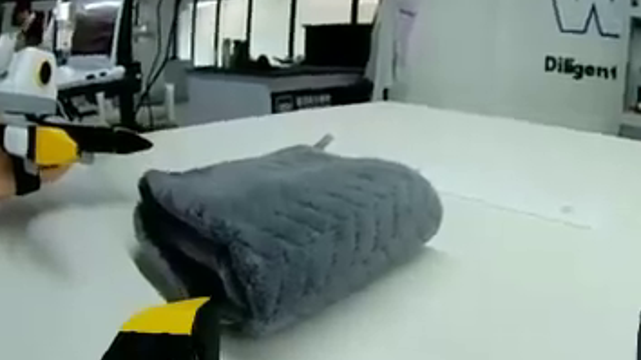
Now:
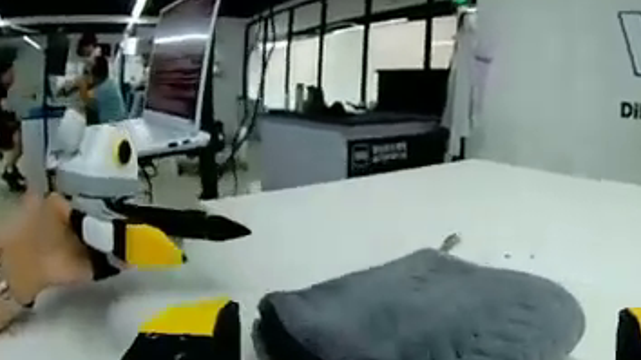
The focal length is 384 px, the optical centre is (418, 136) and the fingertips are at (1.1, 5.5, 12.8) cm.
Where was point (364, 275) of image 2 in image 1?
[235, 163]
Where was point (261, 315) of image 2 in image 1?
[141, 195]
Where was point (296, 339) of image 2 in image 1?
[156, 200]
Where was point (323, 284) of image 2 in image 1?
[196, 169]
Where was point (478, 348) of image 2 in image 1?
[308, 201]
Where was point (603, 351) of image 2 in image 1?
[467, 248]
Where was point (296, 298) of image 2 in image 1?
[168, 174]
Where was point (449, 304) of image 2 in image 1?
[297, 174]
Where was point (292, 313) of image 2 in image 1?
[158, 181]
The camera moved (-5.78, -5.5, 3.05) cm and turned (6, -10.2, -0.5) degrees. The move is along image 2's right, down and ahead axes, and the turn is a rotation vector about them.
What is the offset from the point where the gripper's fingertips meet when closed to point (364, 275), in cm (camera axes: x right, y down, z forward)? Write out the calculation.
In image 1: (235, 163)
Lens distortion: too large to triangulate
Depth by eye ≈ 27.7 cm
Right of the camera ≈ -4.1 cm
Down from the camera ≈ 10.6 cm
From the fingertips = (right, down, depth) − fingertips = (-4.1, 10.6, 27.7) − (1.1, 5.5, 12.8) = (-5.2, 5.1, 14.9) cm
Is that point where the fingertips would close? no
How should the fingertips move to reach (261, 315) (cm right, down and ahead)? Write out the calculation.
In image 1: (141, 195)
Lens distortion: too large to triangulate
Depth by eye ≈ 22.6 cm
Right of the camera ≈ -10.7 cm
Down from the camera ≈ 12.3 cm
From the fingertips = (right, down, depth) − fingertips = (-10.7, 12.3, 22.6) − (1.1, 5.5, 12.8) = (-11.8, 6.8, 9.8) cm
Is that point where the fingertips would close? no
